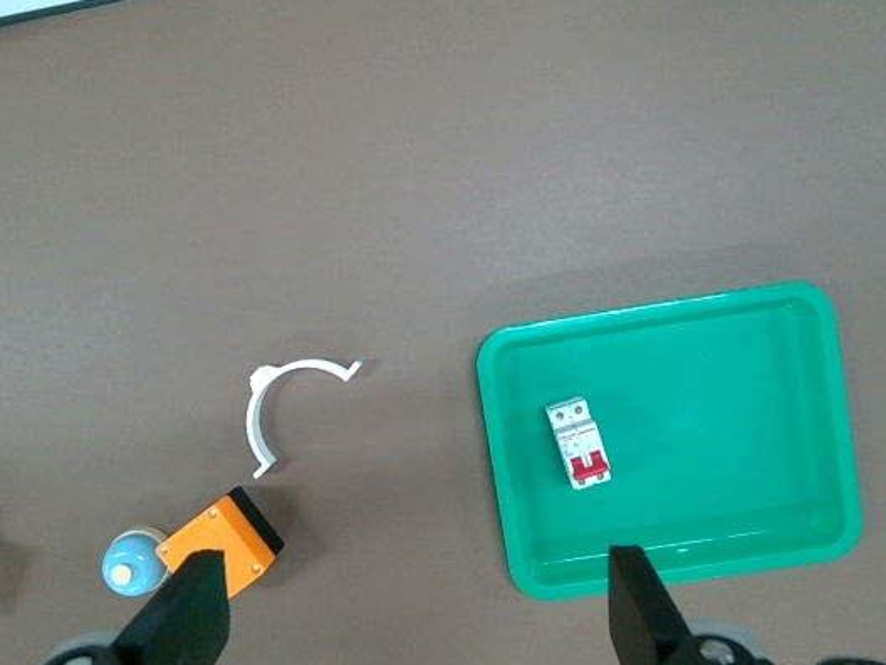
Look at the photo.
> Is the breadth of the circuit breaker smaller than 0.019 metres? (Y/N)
N.
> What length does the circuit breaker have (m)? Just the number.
0.077
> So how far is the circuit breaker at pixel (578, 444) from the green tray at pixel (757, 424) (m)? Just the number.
0.188
